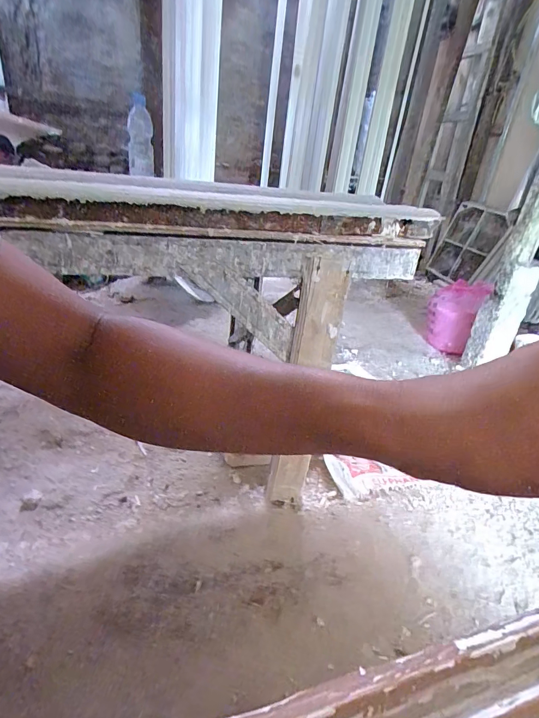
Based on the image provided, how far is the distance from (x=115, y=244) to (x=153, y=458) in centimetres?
85.9

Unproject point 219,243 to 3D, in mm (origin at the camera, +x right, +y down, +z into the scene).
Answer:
(-102, -234, 804)

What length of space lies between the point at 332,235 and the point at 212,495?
86.7 cm

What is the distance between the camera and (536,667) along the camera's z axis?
0.384ft

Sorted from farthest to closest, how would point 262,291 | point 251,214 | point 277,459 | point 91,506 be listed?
point 277,459 → point 91,506 → point 262,291 → point 251,214

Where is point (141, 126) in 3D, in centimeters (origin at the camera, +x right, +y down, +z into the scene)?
(-35.2, -64.0, 109.7)

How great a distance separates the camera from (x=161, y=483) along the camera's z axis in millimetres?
1282

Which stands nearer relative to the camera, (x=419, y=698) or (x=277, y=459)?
(x=419, y=698)

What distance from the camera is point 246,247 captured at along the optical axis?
827 millimetres

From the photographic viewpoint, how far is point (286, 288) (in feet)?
2.999

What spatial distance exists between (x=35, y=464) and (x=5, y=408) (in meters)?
0.334

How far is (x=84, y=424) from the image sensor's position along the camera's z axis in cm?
143.8

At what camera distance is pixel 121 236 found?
73.9 cm

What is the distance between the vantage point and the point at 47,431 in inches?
55.87

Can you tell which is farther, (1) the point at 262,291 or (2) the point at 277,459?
(2) the point at 277,459

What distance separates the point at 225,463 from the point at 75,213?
0.914 m

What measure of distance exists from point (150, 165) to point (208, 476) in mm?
965

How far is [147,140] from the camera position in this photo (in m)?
1.094

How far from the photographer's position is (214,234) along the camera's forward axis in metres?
0.797

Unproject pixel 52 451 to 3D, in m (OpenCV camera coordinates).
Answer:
(-0.736, 0.315, 1.350)

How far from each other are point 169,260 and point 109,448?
859mm

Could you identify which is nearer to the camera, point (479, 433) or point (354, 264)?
point (479, 433)

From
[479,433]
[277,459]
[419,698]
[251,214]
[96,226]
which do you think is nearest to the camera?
[419,698]
